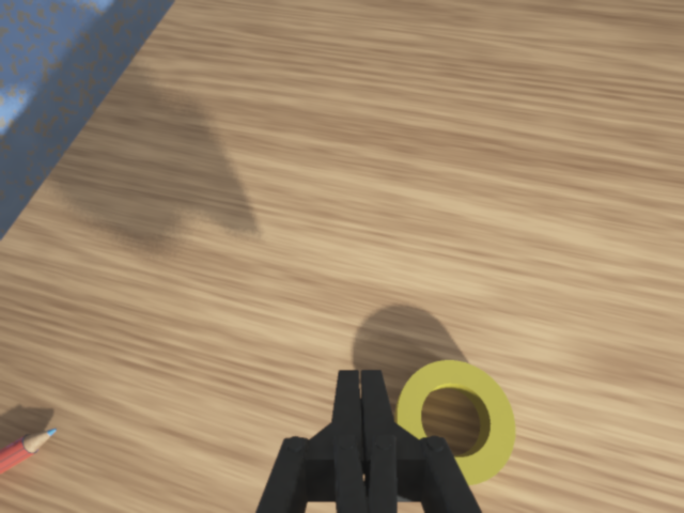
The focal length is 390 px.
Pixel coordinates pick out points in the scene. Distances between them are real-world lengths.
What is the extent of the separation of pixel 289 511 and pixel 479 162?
0.238m

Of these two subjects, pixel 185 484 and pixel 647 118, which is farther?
pixel 647 118

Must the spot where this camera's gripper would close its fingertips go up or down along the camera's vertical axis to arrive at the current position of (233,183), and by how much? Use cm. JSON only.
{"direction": "up", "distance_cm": 10.3}

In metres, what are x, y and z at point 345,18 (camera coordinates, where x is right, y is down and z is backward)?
(0.003, -0.211, -0.343)

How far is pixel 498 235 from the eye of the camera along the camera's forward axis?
24.2 centimetres

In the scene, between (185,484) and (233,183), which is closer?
(185,484)

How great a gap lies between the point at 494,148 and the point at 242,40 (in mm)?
235

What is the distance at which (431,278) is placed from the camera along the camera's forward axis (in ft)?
0.762

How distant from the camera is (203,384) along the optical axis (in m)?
0.214

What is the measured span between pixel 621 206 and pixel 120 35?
0.654 metres

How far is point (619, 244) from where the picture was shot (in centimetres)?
23.4

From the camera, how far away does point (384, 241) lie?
245mm

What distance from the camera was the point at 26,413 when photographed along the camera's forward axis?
213mm

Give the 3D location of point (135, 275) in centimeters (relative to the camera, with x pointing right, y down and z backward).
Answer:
(-13.1, 1.2, -24.6)

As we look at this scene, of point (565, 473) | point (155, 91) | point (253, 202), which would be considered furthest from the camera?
point (155, 91)

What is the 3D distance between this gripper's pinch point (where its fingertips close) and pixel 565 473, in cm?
11.9

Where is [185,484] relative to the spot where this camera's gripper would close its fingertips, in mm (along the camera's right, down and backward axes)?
(-85, 63, -44)

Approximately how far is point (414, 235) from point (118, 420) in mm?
198

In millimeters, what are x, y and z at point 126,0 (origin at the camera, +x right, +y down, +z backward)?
(-309, -368, -556)

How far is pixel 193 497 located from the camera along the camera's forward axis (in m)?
0.191

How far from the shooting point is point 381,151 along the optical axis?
0.276m

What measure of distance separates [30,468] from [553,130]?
1.236 ft

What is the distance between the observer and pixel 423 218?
0.250m

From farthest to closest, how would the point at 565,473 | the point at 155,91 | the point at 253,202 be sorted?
the point at 155,91, the point at 253,202, the point at 565,473

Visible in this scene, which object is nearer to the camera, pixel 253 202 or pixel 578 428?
pixel 578 428

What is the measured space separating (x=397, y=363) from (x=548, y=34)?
0.298 m

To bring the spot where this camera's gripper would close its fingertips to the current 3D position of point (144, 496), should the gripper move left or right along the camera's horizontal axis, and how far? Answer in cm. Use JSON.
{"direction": "left", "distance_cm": 10.5}
